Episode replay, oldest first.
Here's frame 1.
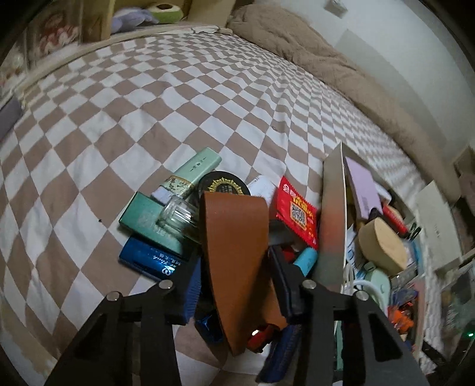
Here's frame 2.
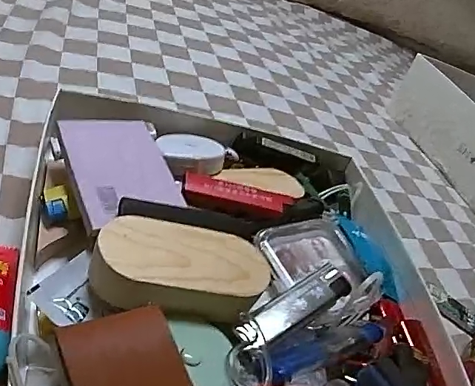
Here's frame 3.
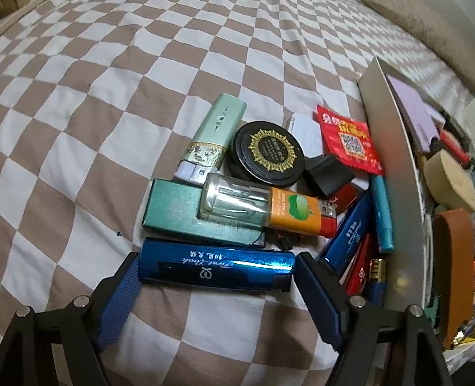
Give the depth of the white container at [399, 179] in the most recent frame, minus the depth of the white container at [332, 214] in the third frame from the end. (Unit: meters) -0.030m.
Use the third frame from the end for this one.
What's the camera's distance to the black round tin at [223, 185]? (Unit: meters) 0.153m.
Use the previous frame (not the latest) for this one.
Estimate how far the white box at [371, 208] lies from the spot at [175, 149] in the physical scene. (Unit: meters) 0.178m.
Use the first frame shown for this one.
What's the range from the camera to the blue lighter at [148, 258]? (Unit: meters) 0.108m.
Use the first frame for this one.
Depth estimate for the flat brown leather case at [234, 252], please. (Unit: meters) 0.104m.
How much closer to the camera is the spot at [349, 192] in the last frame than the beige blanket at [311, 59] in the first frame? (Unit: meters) 0.475m.
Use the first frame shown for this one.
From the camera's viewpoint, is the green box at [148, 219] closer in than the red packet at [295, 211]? Yes.
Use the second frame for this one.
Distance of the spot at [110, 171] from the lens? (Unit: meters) 0.270m.
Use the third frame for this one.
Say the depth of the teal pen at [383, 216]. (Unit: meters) 0.146m.
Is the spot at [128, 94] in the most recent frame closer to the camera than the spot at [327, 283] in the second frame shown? Yes.
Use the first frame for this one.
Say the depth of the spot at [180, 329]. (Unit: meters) 0.098m.
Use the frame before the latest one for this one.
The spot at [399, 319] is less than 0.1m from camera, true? No.
